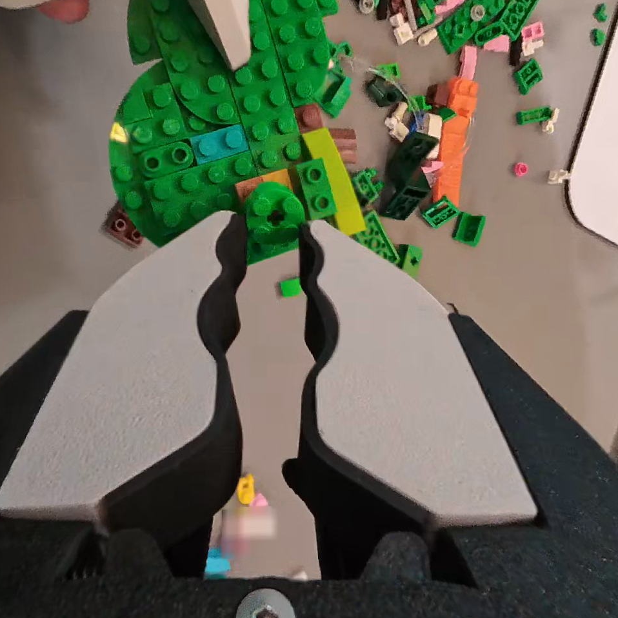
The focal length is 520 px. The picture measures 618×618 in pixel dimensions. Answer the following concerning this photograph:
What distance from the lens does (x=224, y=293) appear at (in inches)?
3.94

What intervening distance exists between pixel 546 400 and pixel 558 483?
1.5 cm

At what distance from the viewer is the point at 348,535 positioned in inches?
3.02

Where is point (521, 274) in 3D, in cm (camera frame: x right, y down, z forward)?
(13.0, -2.4, 33.1)

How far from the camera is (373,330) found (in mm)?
92

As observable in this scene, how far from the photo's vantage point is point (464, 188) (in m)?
0.299

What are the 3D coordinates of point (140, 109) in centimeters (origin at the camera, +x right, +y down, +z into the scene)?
(-4.7, -5.5, 13.5)

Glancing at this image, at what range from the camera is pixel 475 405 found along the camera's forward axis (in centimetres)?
8.0

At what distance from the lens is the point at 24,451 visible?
0.068m

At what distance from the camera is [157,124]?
0.138m

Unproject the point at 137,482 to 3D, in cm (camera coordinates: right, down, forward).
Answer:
(-2.2, 2.1, 6.6)

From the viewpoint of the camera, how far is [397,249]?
0.932 feet

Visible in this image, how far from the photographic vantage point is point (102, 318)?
9.0 centimetres
